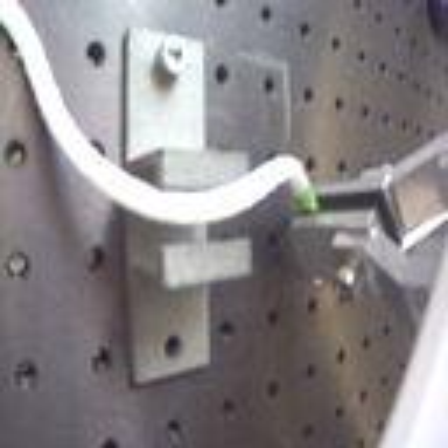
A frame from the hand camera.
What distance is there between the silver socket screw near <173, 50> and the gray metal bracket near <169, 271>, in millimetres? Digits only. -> 58
